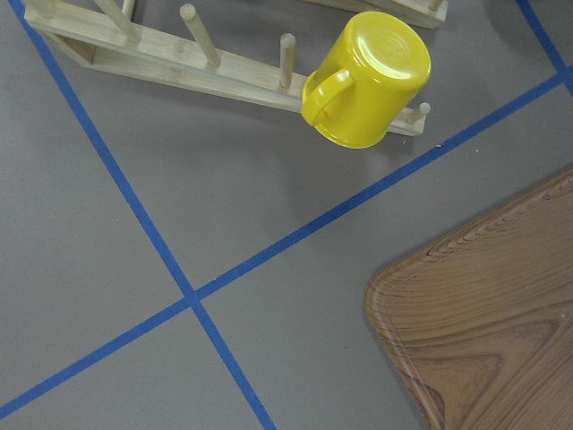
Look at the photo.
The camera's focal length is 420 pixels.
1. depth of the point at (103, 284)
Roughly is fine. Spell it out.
fifteen inches
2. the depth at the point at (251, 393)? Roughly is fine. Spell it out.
fifteen inches
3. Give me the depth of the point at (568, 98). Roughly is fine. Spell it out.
fifteen inches
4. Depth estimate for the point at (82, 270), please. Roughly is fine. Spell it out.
fifteen inches
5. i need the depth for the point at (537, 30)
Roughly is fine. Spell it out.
fifteen inches
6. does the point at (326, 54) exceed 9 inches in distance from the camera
yes
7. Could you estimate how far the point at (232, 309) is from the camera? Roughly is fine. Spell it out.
fifteen inches
